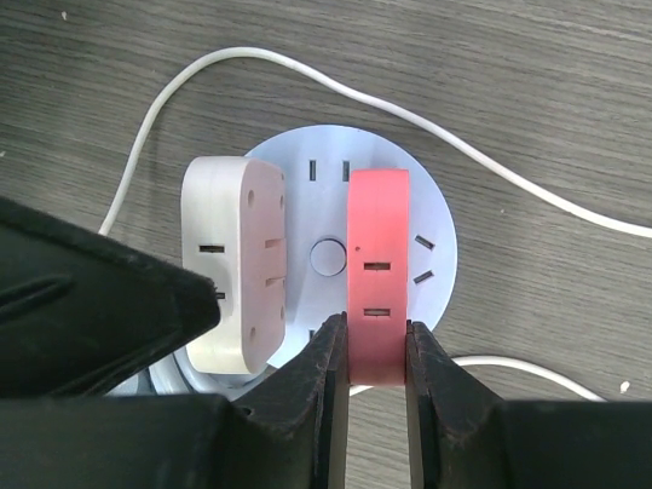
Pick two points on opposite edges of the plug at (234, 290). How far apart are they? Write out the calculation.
Actual span: about 6.3 cm
Edge pixels: (231, 156), (236, 372)
Span in pixels = sqrt((236 - 231)^2 + (372 - 156)^2) = 216 px
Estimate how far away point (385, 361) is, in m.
0.130
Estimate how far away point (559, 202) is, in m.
0.202
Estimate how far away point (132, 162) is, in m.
0.218
